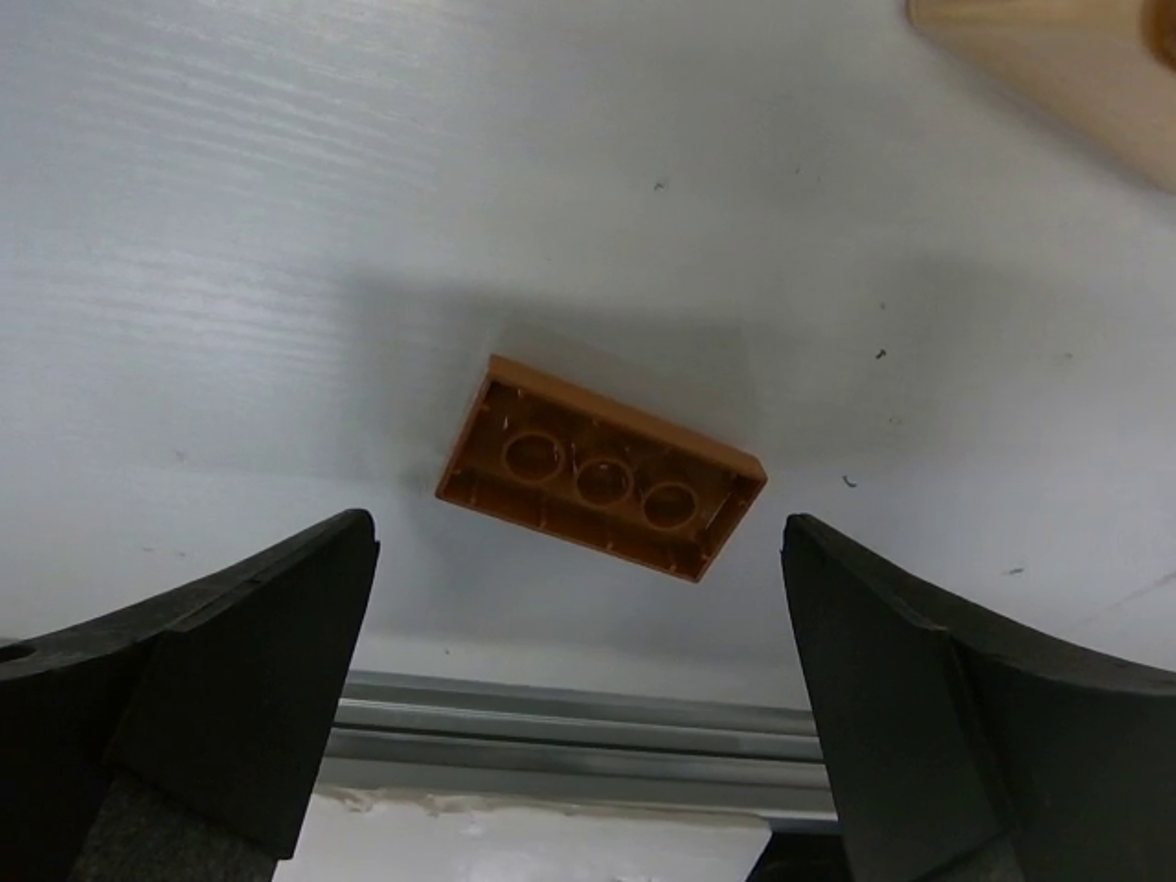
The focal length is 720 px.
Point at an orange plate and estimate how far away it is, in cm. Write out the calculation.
Pixel: (554, 458)
Endpoints: (466, 425), (731, 529)
Apparent span = sqrt((731 - 466)**2 + (529 - 425)**2) = 285 px
Physical span ~ 6.3 cm
Distance = focal length * physical span / apparent span = 720 * 6.3 / 285 = 15.9 cm
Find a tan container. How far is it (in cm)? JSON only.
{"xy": [1092, 59], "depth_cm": 8.7}
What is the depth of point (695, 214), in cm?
13.7
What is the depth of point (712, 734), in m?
0.212
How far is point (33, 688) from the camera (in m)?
0.063
